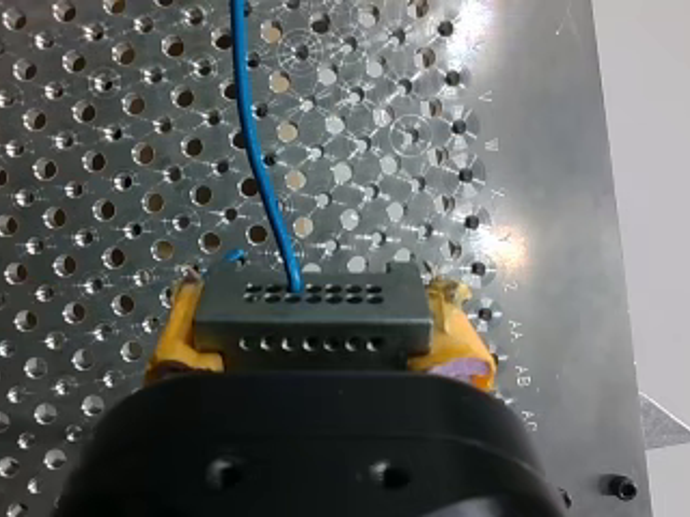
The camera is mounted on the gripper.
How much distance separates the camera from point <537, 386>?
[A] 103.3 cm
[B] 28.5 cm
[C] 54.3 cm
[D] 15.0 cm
[B]
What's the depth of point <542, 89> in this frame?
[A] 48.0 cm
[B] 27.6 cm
[B]
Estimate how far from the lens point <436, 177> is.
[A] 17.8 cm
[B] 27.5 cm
[B]
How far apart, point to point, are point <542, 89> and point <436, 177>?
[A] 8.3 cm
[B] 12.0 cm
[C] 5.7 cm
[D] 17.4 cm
[C]
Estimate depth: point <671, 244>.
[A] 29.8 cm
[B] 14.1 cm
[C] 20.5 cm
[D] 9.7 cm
[A]
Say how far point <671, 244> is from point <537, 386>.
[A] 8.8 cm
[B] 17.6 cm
[A]
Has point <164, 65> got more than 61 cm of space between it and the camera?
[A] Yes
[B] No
[B]
